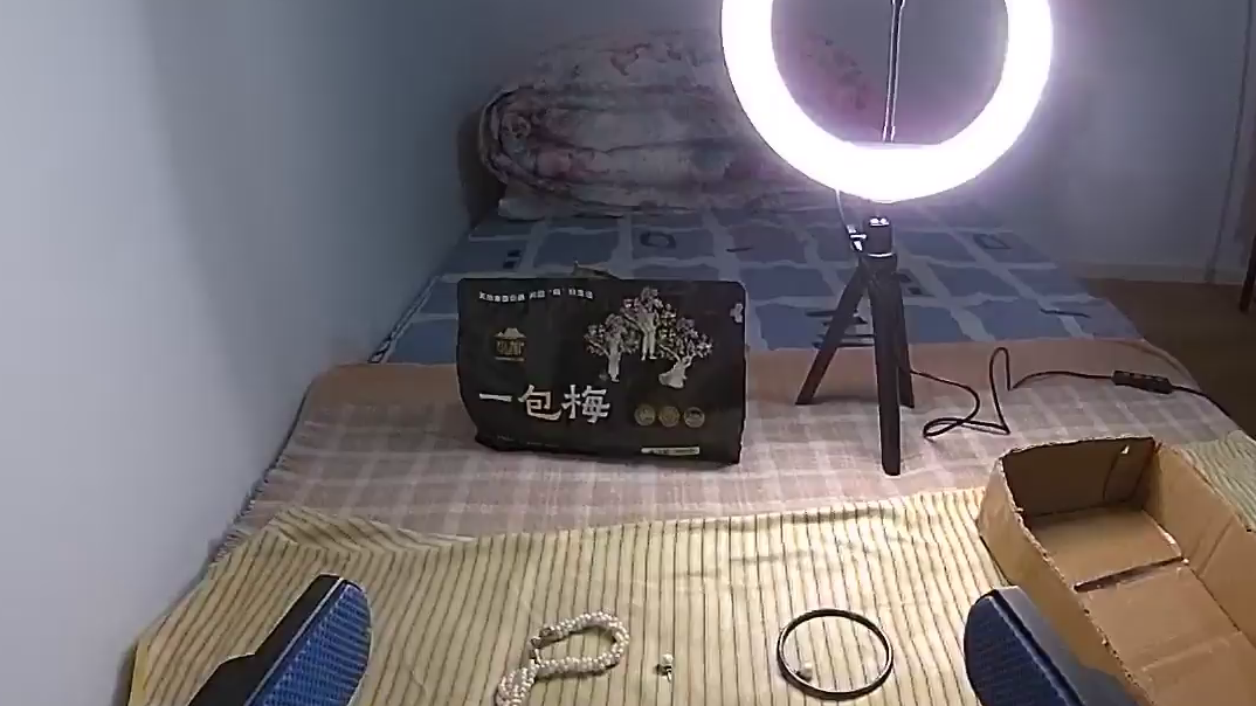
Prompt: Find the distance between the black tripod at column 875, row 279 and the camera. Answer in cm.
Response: Looks like 56.2 cm.

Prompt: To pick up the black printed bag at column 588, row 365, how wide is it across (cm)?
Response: 14.6 cm, roughly.

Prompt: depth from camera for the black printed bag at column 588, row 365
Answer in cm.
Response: About 58.0 cm.

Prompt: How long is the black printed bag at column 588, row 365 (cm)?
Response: 24.0 cm or so.

